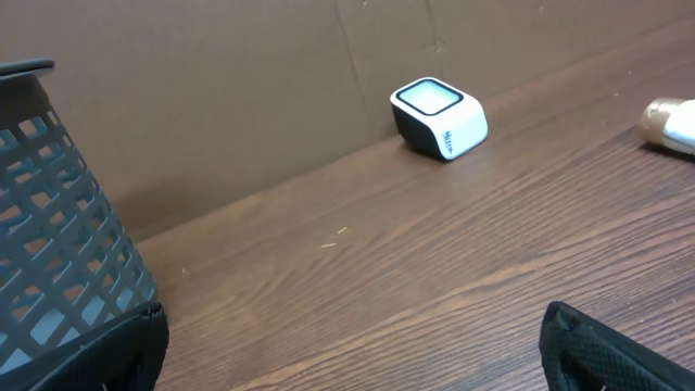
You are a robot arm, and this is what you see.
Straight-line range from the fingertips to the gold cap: 42.9 cm.
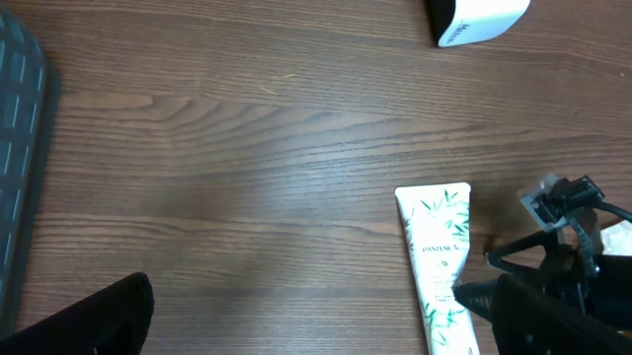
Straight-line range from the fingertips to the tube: 29.6 cm.
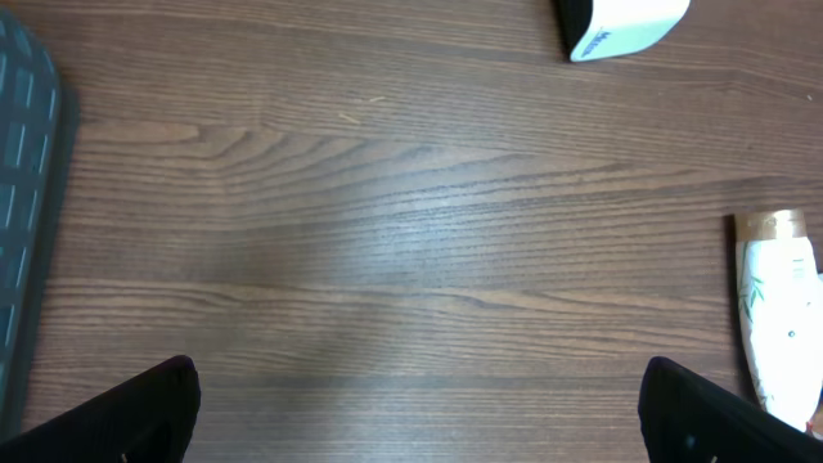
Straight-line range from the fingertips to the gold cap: 41.0 cm.
